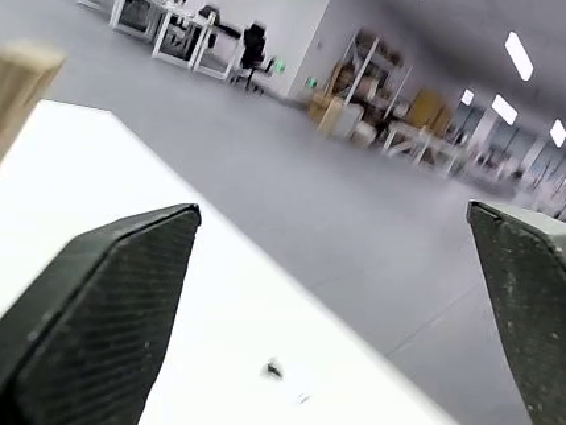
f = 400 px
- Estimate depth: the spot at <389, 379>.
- Along the camera's viewing axis, the spot at <389, 379> is 476 millimeters out.
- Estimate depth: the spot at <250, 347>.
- Along the camera's viewing axis, the spot at <250, 347> is 434 millimeters out.
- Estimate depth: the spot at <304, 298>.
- Along the camera's viewing axis, the spot at <304, 298> is 549 millimeters out.
